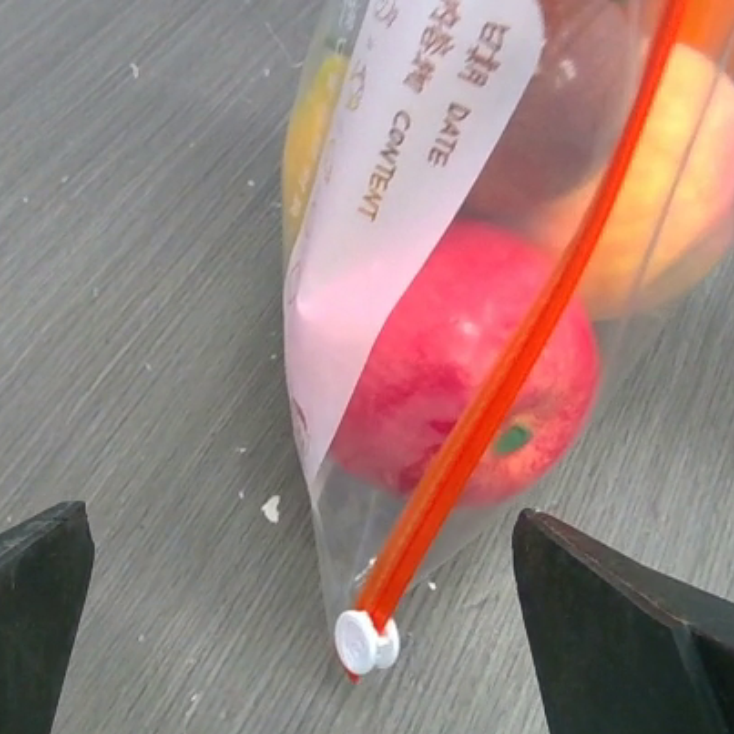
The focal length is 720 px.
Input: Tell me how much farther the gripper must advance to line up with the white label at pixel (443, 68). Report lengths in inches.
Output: 2.7 inches
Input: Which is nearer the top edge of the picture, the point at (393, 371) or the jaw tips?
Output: the point at (393, 371)
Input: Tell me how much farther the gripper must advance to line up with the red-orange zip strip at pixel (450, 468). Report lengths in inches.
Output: 0.6 inches
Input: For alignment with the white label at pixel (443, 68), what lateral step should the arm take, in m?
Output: 0.029 meters right
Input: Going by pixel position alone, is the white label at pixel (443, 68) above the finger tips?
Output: yes
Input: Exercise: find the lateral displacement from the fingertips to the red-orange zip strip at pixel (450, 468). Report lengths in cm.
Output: 3.3 centimeters right
